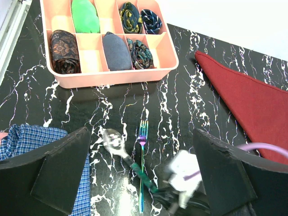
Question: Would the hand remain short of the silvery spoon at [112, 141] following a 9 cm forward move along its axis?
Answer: Yep.

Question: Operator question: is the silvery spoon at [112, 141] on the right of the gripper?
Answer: Nope.

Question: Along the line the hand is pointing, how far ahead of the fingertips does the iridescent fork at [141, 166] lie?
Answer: 3.5 in.

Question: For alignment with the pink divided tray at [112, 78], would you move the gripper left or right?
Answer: Left.

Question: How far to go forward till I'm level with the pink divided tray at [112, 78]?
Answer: 9.9 in.

